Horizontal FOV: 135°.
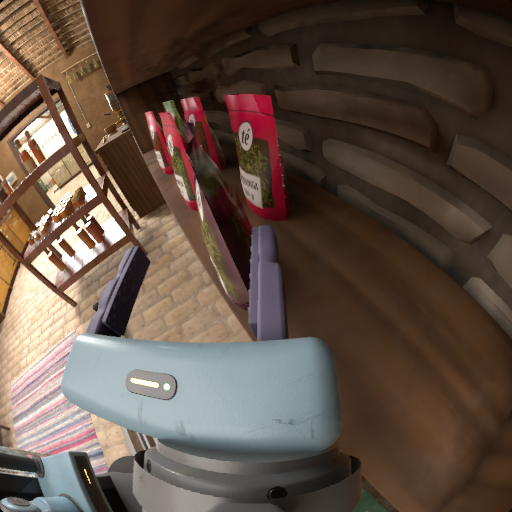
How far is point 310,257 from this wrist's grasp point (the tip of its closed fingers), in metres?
0.14

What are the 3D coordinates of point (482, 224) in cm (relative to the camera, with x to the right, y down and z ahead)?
(22.2, -3.1, 12.7)

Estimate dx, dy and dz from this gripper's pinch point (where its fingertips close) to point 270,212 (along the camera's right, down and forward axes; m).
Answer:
(0.020, -0.048, 0.166)

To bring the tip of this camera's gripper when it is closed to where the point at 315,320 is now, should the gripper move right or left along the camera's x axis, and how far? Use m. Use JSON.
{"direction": "right", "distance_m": 0.058}

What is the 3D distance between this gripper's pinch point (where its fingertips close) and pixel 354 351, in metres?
0.14

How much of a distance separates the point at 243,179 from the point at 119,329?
242 mm

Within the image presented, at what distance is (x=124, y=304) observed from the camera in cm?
10.2

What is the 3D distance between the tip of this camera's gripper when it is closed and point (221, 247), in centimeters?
2.9

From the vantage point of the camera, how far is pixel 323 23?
134 mm

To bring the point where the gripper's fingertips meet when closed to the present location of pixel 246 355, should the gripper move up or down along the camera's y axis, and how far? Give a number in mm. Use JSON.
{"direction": "down", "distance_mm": 36}

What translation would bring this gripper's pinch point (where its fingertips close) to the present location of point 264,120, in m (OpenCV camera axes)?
(0.010, -0.130, 0.075)

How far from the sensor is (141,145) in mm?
664

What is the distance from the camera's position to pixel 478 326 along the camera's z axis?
5.37 inches

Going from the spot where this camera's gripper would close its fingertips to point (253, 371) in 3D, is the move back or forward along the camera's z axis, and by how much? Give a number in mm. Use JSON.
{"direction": "back", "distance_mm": 68}

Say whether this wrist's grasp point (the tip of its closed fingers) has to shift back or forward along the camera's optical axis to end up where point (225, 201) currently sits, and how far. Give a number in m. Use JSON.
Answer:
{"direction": "forward", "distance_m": 0.019}

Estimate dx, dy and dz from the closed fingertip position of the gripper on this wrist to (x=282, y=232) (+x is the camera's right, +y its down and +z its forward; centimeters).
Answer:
(3.5, -2.1, 15.8)

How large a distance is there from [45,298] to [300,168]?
2.90 metres

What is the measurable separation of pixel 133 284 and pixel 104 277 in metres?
1.97

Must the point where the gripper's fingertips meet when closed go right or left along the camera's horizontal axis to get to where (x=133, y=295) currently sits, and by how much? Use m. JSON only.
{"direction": "left", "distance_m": 0.071}

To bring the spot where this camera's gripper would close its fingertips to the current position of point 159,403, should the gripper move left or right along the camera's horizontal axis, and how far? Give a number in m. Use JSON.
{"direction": "left", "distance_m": 0.026}
